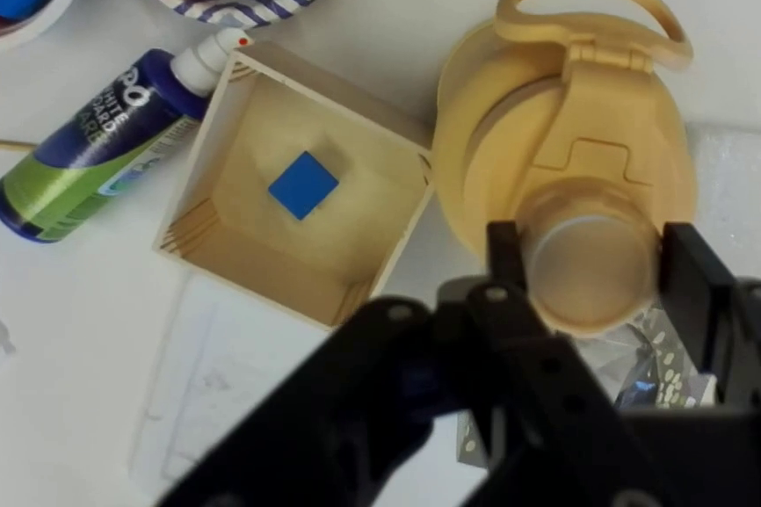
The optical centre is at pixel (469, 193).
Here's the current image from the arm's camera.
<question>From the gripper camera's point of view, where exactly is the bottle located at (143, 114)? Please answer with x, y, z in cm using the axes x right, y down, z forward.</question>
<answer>[-18.6, -4.4, 36.7]</answer>
